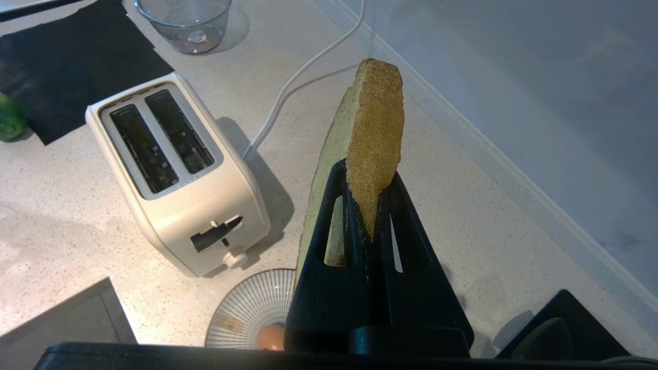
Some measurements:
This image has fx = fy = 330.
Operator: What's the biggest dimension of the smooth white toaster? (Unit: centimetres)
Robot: 25.9 cm.
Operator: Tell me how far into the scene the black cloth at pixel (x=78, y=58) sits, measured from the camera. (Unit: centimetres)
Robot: 63.9 cm.
